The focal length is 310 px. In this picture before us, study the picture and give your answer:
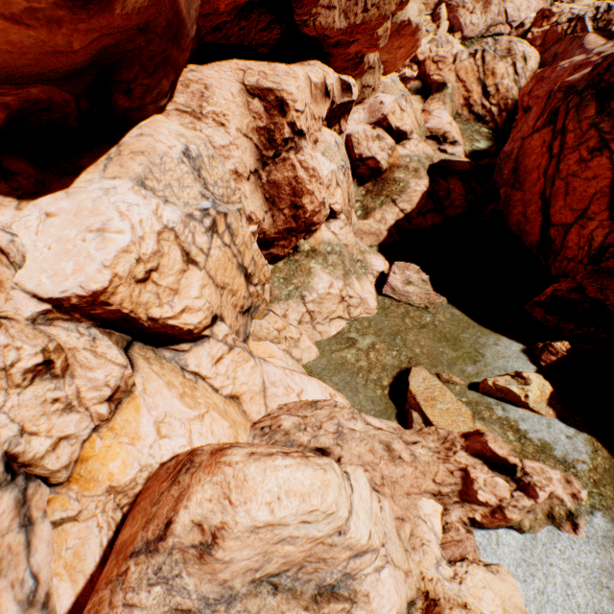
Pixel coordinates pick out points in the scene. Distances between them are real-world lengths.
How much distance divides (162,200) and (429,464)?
1032 cm

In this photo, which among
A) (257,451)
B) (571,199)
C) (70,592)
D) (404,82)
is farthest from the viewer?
(404,82)

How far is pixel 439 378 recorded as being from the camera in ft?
42.8

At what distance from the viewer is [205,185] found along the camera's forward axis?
9.35 m

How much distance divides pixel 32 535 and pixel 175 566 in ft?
10.8

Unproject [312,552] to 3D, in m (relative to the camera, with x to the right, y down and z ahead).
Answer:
(0.09, 4.10, 5.14)

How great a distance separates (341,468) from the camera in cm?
581

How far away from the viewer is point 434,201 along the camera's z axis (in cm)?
2373

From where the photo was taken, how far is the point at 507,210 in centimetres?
2112

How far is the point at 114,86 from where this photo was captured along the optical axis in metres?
7.67

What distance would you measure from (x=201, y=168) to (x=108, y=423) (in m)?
7.25

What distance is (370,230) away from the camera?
21.8m

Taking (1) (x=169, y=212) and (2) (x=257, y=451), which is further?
(1) (x=169, y=212)

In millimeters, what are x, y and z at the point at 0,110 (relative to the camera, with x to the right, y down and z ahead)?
(-6513, -4169, 6523)

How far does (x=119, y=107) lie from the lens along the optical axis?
8141 millimetres

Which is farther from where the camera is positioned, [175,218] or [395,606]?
[175,218]

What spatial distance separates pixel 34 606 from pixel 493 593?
9695 millimetres

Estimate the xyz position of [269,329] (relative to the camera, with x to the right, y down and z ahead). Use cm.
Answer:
(-167, 99, 1351)

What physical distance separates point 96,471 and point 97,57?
8.79 m

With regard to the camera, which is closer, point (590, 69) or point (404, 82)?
point (590, 69)

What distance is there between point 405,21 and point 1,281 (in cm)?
3229

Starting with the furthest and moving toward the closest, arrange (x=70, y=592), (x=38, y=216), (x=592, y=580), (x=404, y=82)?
(x=404, y=82) > (x=592, y=580) > (x=38, y=216) > (x=70, y=592)

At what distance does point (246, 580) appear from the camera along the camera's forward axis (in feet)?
16.3
